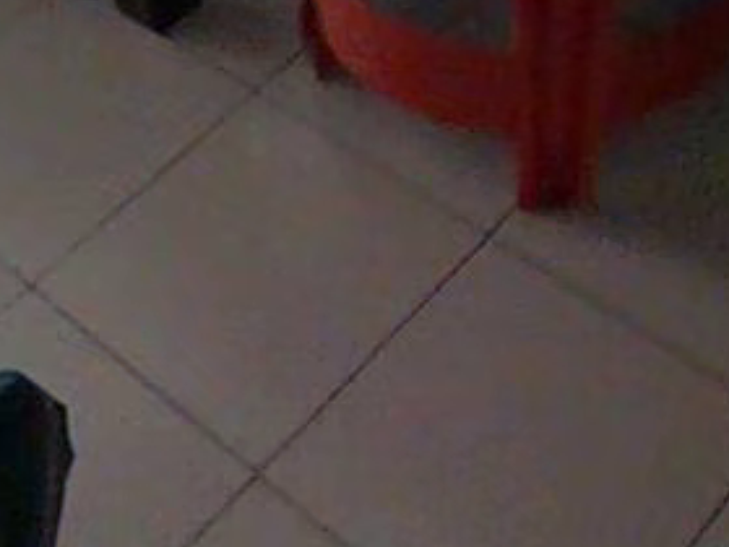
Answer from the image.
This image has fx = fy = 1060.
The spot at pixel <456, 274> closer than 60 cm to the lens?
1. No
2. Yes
1.
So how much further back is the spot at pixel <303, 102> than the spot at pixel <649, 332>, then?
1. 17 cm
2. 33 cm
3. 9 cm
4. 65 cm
1.
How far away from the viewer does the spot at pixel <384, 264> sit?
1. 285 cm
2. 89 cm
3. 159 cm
2.
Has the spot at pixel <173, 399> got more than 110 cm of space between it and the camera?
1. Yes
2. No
2.
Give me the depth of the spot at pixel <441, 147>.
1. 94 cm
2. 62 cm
1.
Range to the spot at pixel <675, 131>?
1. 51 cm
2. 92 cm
2.
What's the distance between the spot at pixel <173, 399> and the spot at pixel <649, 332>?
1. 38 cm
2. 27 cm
1.
